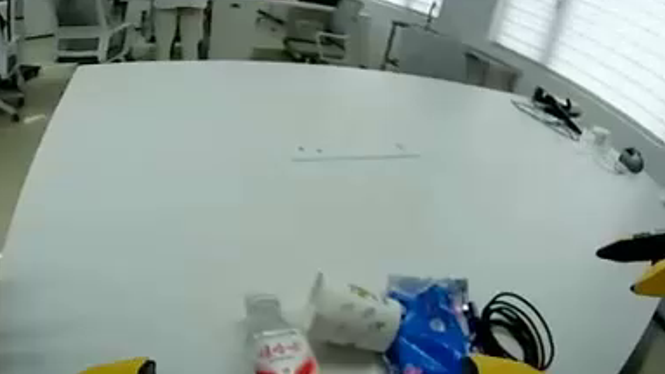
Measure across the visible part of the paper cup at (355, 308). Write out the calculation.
True size ~ 5.6 cm
Endpoints: (343, 345), (362, 287)
Size in the image = sqrt((362 - 343)**2 + (345 - 287)**2) = 61 px
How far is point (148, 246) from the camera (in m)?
0.405
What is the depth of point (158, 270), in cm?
38.1
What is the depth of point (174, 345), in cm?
31.1
